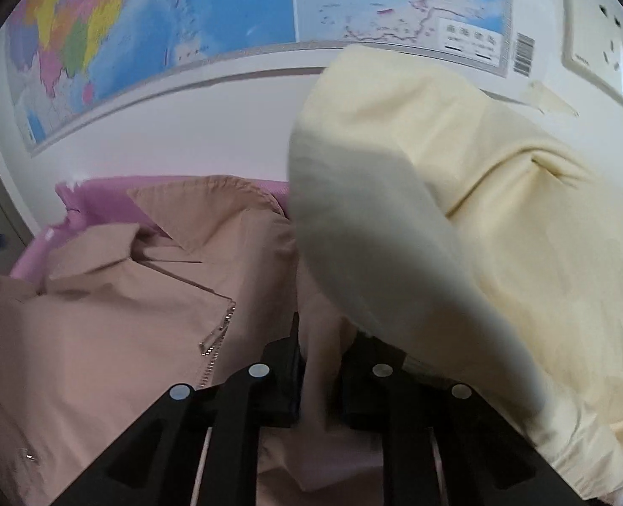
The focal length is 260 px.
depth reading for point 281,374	75 mm
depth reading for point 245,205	195 mm
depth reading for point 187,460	45 mm
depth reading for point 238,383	66 mm
